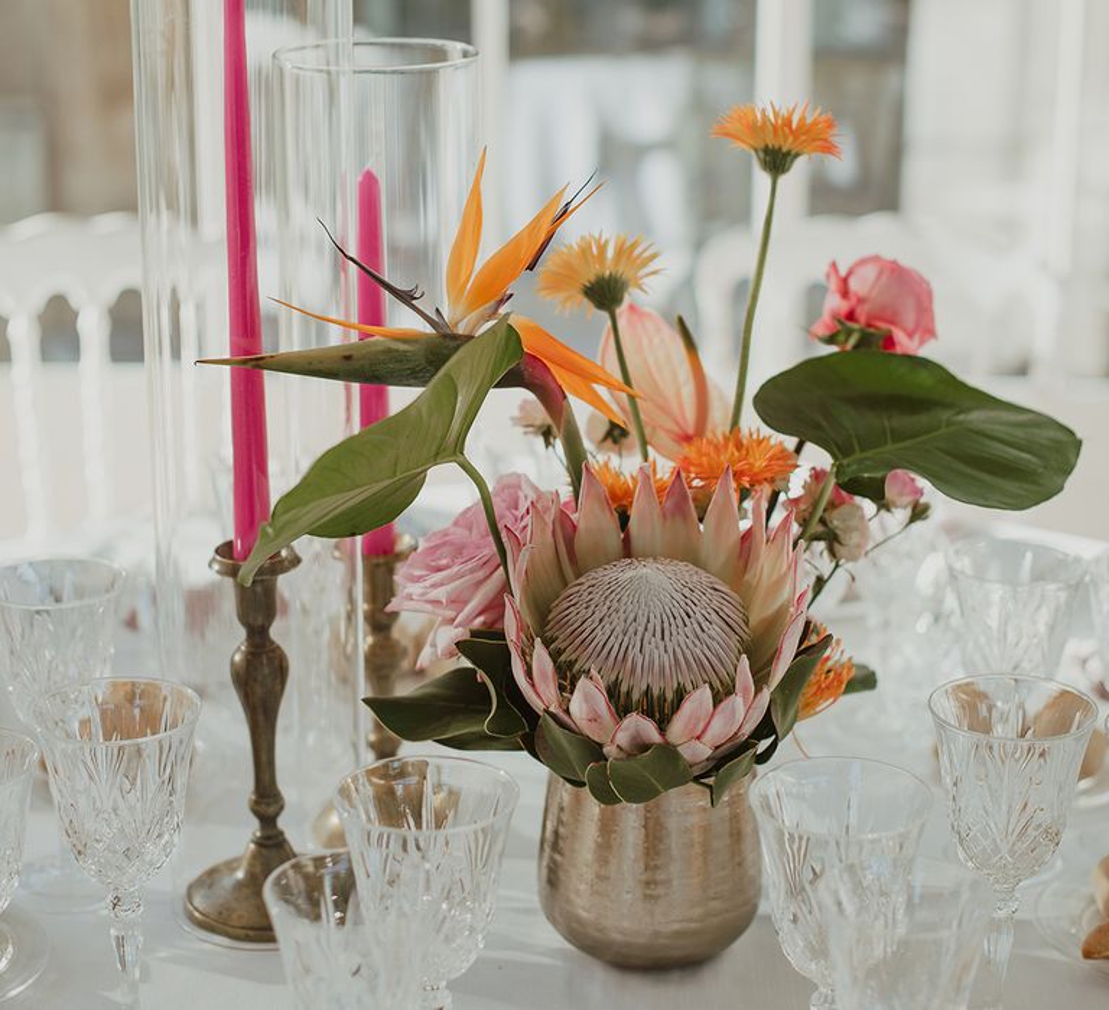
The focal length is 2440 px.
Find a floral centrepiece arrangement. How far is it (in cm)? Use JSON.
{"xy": [657, 498], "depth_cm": 124.7}
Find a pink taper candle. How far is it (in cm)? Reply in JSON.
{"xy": [371, 319], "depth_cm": 141.5}
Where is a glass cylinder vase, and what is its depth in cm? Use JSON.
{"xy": [396, 224], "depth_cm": 141.3}
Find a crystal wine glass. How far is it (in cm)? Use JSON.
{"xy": [119, 788], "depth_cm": 120.8}
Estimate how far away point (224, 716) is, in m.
1.413
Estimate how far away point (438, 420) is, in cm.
114.5
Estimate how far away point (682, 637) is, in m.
1.181
